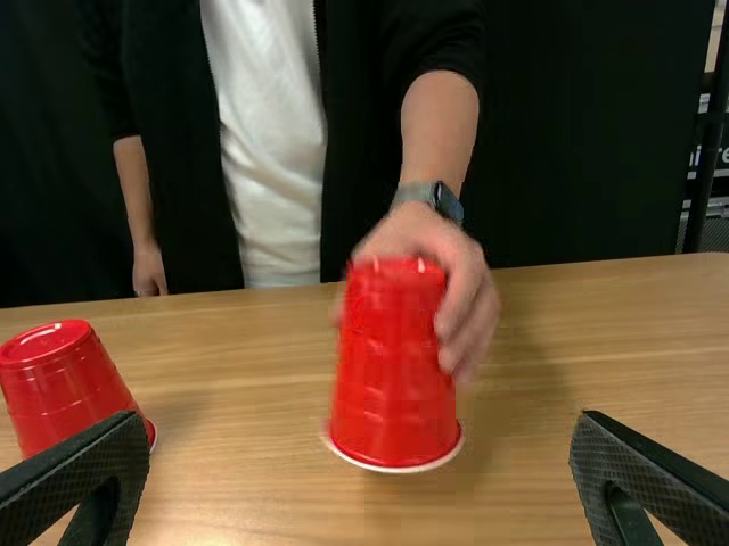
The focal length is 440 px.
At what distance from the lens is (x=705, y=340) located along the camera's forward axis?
421 mm

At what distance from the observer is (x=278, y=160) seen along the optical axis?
23.77 inches

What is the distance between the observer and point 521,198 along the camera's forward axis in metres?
0.78

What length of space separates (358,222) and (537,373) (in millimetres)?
334

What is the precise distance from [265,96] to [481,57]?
268 mm

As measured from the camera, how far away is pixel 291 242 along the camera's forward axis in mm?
659

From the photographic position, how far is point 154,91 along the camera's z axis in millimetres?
567

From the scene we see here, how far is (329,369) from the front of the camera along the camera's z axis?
44.8 centimetres

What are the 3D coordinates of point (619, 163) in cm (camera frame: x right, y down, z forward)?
(44.9, -19.2, 75.0)

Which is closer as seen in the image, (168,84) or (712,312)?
(712,312)

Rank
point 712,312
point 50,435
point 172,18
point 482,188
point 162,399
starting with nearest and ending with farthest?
point 50,435, point 162,399, point 712,312, point 172,18, point 482,188

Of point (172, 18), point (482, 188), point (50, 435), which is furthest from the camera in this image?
point (482, 188)

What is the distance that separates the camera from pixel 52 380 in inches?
11.74

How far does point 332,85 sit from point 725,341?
50.5cm

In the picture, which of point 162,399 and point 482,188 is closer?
point 162,399

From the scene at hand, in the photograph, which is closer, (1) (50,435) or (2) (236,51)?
(1) (50,435)

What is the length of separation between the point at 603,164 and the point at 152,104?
713 millimetres

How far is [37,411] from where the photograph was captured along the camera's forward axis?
0.29 metres

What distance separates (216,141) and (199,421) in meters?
0.37

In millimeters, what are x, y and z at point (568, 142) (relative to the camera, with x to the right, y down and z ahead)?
(356, -223, 739)

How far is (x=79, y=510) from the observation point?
0.08m

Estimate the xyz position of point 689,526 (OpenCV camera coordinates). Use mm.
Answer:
(47, 35, 62)

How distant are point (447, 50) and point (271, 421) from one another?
1.373ft
